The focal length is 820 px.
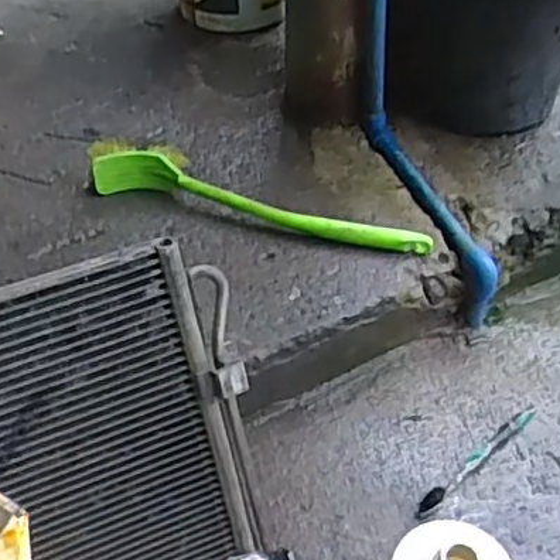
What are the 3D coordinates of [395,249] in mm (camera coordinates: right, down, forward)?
(121, -32, 866)

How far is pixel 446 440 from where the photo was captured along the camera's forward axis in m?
0.809

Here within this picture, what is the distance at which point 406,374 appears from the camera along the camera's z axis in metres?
0.872

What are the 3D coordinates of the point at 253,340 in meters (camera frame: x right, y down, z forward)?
(-0.025, 0.058, 0.789)

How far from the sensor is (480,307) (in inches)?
34.39

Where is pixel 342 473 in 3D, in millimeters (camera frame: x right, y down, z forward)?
(61, 187, 786)

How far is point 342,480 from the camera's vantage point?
78.0 centimetres

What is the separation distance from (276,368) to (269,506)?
0.132 metres

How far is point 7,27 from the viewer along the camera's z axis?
1218 millimetres

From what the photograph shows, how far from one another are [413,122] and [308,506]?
500 mm

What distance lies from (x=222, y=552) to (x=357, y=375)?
13.18 inches

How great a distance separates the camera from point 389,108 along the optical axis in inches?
40.12

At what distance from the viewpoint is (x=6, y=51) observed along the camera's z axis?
46.00 inches

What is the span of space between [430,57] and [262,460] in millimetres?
496

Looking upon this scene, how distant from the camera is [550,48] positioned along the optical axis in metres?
0.928

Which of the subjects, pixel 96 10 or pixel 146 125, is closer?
pixel 146 125

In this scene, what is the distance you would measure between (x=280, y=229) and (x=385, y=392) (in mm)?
207

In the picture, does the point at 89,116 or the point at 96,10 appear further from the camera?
the point at 96,10

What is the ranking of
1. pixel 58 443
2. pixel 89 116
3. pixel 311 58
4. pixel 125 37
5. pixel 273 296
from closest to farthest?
1. pixel 58 443
2. pixel 273 296
3. pixel 311 58
4. pixel 89 116
5. pixel 125 37

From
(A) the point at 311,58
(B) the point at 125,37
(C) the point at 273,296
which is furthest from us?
(B) the point at 125,37

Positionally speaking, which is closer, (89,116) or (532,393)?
(532,393)

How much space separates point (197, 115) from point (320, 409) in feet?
1.394

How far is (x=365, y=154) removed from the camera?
3.224 ft
